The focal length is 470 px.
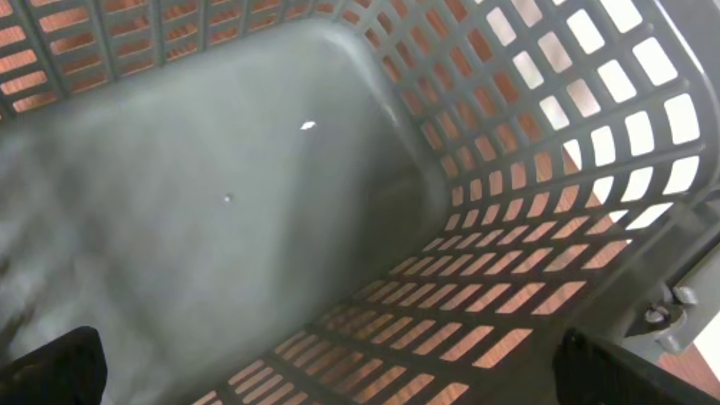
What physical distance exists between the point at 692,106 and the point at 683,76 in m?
0.02

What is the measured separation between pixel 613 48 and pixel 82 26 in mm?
301

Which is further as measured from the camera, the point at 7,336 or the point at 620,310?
the point at 7,336

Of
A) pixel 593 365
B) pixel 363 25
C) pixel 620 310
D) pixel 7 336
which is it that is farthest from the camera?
pixel 363 25

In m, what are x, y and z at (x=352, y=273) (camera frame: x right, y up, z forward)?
(-0.007, -0.056, 0.372)

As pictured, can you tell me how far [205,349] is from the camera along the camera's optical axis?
320 mm

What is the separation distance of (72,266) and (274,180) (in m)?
0.15

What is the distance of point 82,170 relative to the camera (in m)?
0.31

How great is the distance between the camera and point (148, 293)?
1.029ft

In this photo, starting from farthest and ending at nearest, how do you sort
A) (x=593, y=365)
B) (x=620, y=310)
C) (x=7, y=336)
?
(x=7, y=336), (x=620, y=310), (x=593, y=365)

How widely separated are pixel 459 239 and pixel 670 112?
15.4cm

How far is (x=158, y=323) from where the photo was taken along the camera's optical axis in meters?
0.31

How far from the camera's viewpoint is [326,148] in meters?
0.39

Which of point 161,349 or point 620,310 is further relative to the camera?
point 161,349

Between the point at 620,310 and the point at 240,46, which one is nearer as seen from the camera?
the point at 620,310

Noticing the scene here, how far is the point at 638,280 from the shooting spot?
171 millimetres

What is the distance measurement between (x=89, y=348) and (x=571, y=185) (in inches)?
11.59

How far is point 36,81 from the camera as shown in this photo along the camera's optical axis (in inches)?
11.09

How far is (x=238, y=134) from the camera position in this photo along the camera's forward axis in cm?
36.0

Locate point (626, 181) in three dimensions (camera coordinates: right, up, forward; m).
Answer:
(0.151, 0.012, 0.275)

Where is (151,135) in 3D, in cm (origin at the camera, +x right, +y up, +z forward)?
(-15.6, 5.0, 33.5)

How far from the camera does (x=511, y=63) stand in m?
0.32

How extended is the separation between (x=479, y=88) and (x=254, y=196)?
0.610 feet
